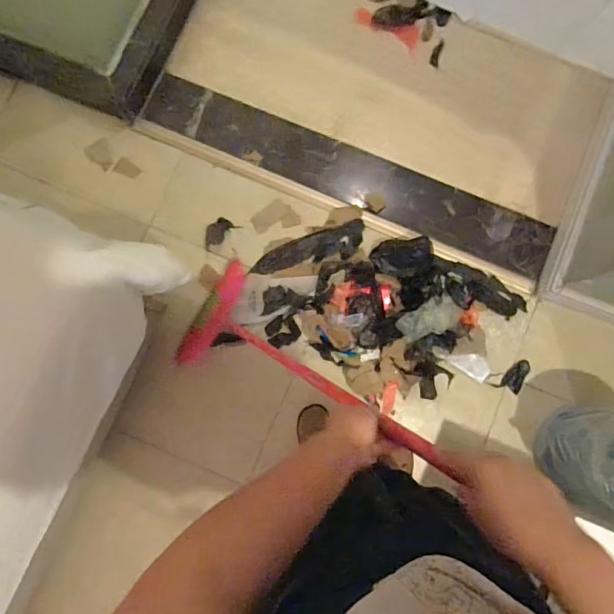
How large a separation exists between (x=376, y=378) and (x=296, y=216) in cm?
54.7

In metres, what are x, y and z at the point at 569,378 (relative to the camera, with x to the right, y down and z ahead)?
(0.752, 0.205, 1.242)

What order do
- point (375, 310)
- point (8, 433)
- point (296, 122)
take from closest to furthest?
point (8, 433) → point (375, 310) → point (296, 122)

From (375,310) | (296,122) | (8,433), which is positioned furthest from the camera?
(296,122)

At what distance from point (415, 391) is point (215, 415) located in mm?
591

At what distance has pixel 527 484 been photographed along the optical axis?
14.23 inches

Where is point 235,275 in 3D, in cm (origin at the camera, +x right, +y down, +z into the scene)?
(-21.3, -9.3, 129.9)

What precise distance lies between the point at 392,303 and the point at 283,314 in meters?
0.321

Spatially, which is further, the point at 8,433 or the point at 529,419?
the point at 529,419

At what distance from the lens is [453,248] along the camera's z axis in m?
1.330

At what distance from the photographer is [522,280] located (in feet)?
4.316

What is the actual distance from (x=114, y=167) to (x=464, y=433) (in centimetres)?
131.3

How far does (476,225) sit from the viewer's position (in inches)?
53.02

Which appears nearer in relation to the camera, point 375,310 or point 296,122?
point 375,310

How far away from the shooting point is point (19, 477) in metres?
0.811

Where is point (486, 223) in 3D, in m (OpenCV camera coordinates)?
(0.556, -0.260, 1.343)

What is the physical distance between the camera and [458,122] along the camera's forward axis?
56.92 inches

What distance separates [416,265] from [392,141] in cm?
43.6

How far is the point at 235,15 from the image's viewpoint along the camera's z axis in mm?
1427

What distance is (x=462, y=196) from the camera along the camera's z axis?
135.6 centimetres

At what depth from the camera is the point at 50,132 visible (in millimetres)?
1382

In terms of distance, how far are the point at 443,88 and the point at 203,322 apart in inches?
43.28
